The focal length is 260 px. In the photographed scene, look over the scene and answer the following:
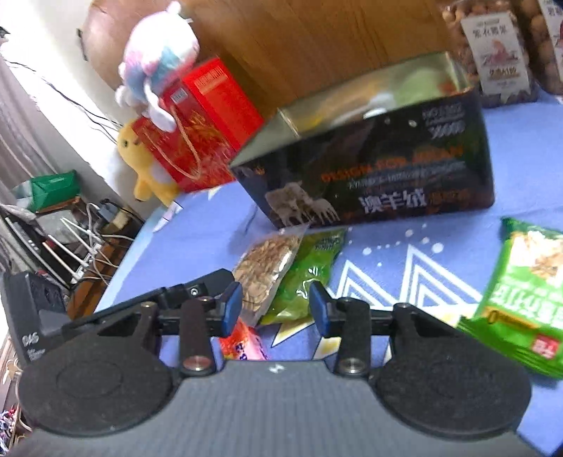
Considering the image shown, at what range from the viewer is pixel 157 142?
1.483ft

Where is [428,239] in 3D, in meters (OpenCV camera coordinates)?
(0.103, 0.010, 0.153)

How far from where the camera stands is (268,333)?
182 millimetres

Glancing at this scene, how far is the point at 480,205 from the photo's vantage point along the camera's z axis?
137 mm

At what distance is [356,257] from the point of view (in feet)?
0.601

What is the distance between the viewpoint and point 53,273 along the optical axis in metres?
0.585

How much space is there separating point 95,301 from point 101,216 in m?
0.261

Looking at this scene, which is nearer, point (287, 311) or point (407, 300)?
point (407, 300)

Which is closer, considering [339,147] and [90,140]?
[339,147]

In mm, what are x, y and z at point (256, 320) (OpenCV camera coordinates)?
(-12, 66, 173)

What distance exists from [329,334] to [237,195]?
312 mm

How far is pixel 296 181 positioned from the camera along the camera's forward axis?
0.201m

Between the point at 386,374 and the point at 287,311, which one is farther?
the point at 287,311

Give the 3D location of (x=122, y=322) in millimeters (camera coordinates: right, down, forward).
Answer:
(-50, 32, 72)

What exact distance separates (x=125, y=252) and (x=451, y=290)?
0.813 meters

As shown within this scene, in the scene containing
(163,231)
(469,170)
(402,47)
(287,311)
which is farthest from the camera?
(163,231)

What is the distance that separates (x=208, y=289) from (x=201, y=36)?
0.438m

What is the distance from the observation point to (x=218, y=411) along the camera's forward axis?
0.040 meters

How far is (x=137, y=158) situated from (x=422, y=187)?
0.544 metres

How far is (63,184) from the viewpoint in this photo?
2.116ft

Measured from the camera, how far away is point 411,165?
0.474ft

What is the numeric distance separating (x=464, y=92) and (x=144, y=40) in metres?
0.401

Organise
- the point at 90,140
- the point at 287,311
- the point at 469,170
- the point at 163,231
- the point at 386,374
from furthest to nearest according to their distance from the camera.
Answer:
1. the point at 90,140
2. the point at 163,231
3. the point at 287,311
4. the point at 469,170
5. the point at 386,374
